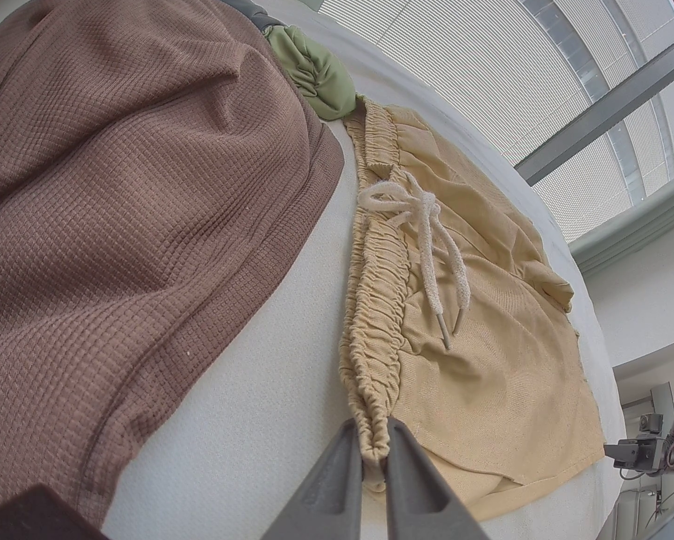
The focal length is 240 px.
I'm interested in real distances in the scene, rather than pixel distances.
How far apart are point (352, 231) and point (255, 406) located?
11.3cm

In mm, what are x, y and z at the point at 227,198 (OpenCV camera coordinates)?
(-46, -31, 98)

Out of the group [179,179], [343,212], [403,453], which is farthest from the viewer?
[343,212]

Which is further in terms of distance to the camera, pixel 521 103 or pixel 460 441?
pixel 521 103

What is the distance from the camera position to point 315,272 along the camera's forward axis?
5.02 inches

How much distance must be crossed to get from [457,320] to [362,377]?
0.269 feet

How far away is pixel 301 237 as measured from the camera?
4.97 inches

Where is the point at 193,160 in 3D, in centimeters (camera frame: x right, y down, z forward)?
(-5.7, -4.4, 8.6)

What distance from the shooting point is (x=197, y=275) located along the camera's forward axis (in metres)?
0.080

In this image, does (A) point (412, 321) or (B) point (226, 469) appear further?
(A) point (412, 321)

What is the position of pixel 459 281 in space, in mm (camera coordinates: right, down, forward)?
(73, 6, 133)

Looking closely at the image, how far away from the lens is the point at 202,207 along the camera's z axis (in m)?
0.089

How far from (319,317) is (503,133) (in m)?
1.502

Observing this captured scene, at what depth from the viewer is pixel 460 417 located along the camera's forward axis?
109mm

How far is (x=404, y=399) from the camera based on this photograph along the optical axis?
3.62 inches

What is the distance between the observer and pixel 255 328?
0.097m

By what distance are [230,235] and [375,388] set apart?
8.6cm

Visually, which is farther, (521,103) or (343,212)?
(521,103)

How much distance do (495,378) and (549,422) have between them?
0.127m

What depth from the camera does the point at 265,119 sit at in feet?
0.374

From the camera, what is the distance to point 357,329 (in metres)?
0.101

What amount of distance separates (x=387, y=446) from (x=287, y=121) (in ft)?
0.522

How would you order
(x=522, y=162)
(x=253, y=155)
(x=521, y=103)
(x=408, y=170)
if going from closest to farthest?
(x=253, y=155)
(x=408, y=170)
(x=521, y=103)
(x=522, y=162)
